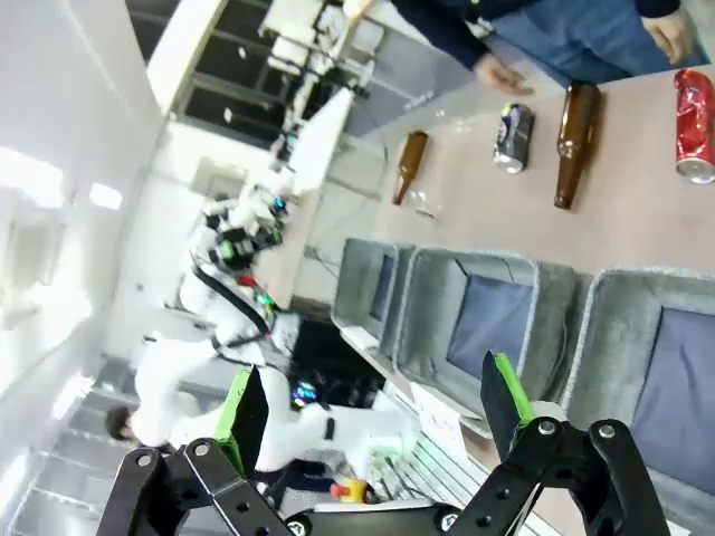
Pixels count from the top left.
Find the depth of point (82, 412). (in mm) 3614
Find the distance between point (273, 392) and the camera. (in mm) 832
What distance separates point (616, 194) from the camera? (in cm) 44.2
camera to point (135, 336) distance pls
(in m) 5.269
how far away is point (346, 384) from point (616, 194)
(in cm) 222.7
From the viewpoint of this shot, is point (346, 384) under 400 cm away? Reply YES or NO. YES
